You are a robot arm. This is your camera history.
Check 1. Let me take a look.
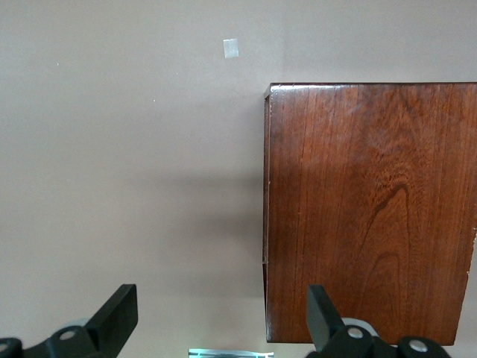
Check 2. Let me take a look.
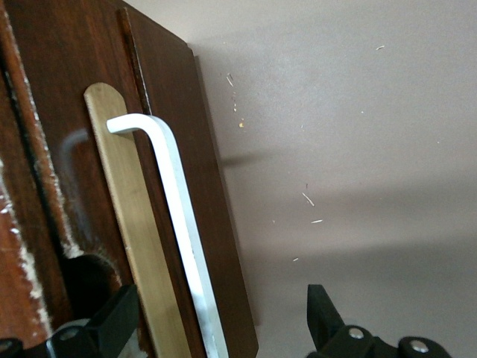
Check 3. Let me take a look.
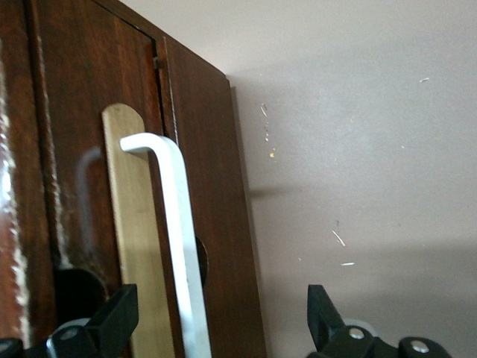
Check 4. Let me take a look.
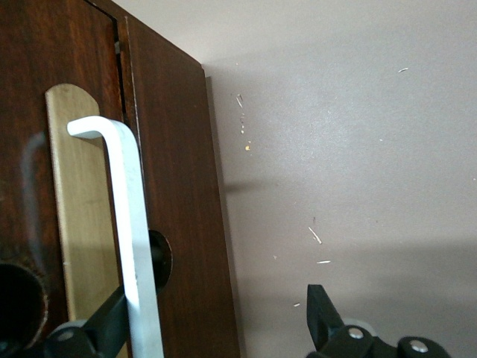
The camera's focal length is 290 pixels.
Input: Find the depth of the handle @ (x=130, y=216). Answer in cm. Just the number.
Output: 12.8
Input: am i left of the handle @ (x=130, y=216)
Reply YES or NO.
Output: NO.
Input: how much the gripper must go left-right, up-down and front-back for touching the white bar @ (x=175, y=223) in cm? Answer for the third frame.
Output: left: 2.2, up: 4.4 and back: 1.9
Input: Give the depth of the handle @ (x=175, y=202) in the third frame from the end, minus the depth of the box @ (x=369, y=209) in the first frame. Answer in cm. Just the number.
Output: -19.7
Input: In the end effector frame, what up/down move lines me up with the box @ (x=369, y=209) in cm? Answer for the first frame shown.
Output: up: 1.4
